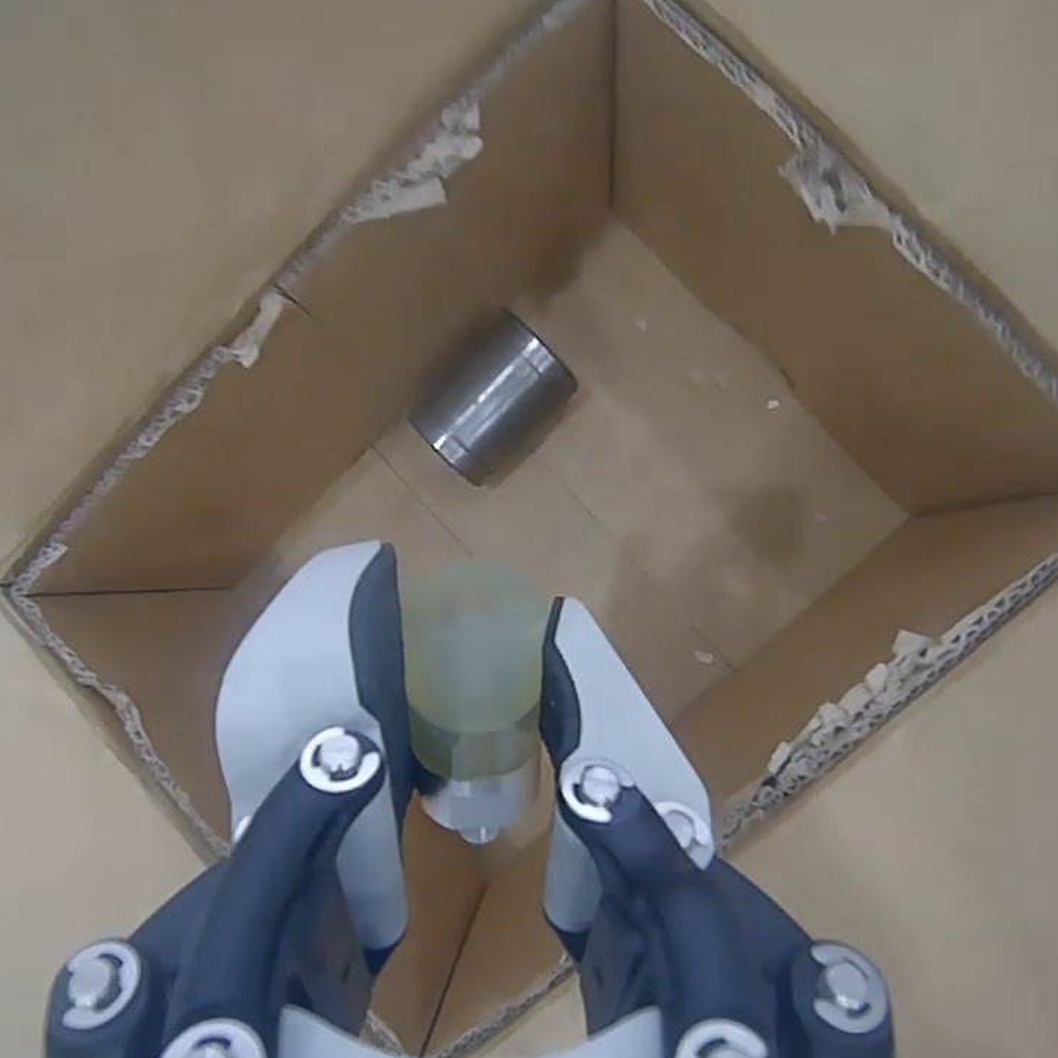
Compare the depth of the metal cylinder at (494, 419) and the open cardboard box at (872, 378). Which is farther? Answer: the metal cylinder
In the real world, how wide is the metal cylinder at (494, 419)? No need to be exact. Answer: 0.07 meters
